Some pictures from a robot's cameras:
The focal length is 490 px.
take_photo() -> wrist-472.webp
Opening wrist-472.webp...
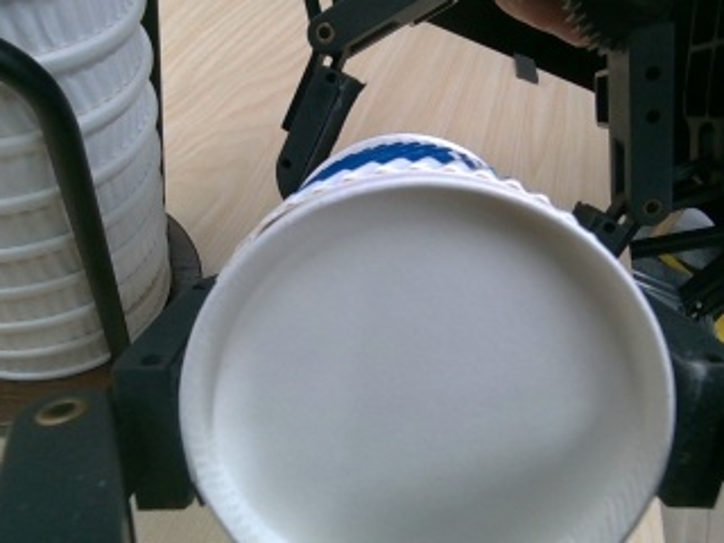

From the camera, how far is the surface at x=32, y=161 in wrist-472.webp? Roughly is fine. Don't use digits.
four inches

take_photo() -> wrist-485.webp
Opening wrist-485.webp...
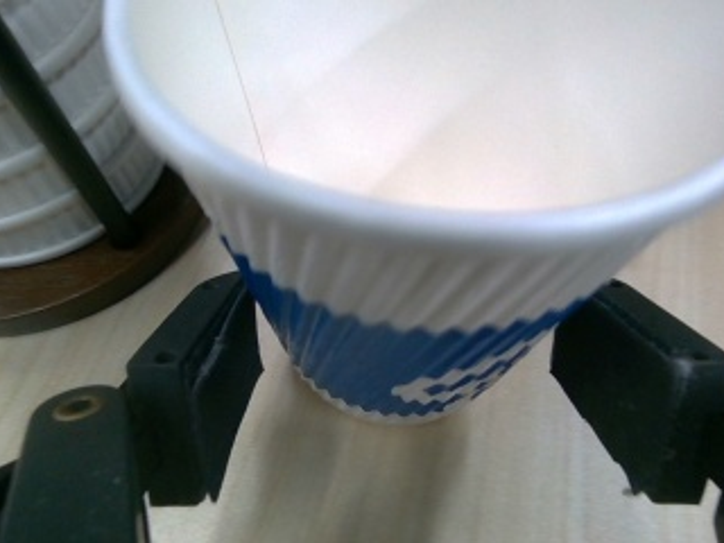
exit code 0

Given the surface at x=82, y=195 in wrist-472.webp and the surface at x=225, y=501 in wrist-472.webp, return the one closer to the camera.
the surface at x=225, y=501 in wrist-472.webp

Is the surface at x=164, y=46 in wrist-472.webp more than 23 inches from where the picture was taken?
no

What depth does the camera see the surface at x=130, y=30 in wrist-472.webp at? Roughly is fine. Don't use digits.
four inches

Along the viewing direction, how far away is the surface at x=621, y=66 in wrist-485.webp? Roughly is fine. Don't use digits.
three inches

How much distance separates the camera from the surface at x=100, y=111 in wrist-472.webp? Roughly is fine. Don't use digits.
four inches

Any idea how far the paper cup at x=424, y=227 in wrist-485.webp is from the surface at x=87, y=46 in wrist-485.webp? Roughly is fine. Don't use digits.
four inches

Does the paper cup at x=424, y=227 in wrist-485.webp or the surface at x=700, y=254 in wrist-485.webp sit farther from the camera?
the surface at x=700, y=254 in wrist-485.webp

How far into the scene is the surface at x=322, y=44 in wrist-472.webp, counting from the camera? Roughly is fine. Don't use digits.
five inches

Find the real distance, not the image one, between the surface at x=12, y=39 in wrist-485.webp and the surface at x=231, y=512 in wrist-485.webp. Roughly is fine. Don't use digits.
four inches

